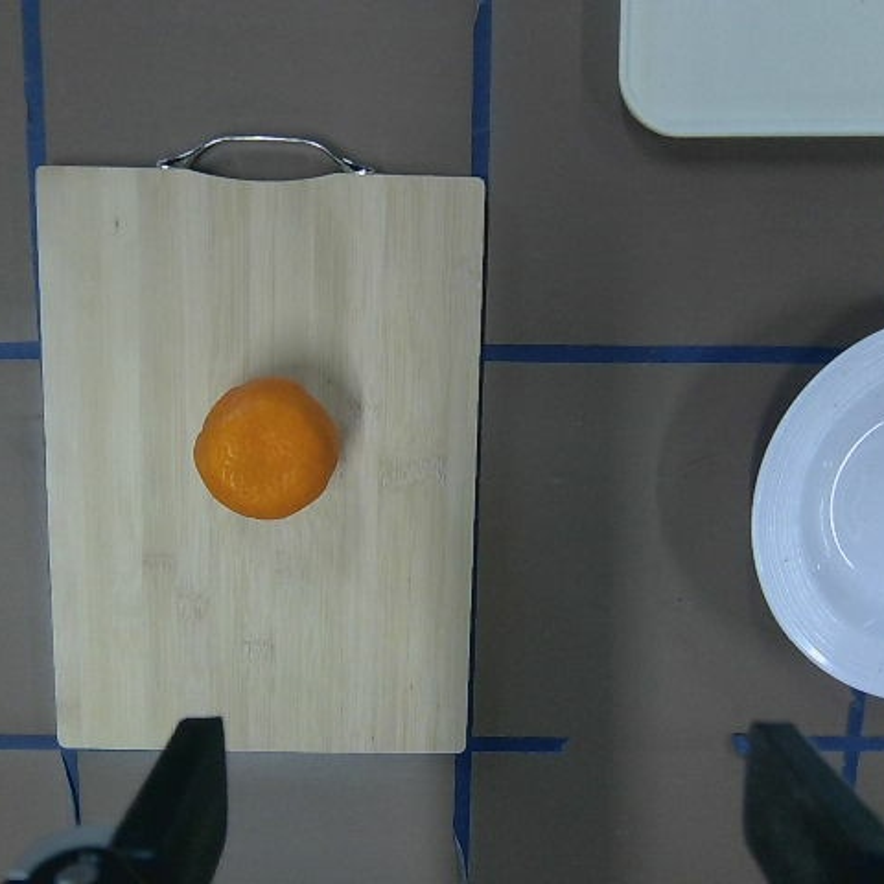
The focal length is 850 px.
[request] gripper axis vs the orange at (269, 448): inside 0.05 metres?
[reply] No
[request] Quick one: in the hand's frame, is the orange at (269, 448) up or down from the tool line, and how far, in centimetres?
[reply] Go 3 centimetres up.
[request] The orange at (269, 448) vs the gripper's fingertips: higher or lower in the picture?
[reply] In the picture, the orange at (269, 448) appears higher than the gripper's fingertips.
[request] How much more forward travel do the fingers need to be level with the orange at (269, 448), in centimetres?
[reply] 26 centimetres from the fingertips.
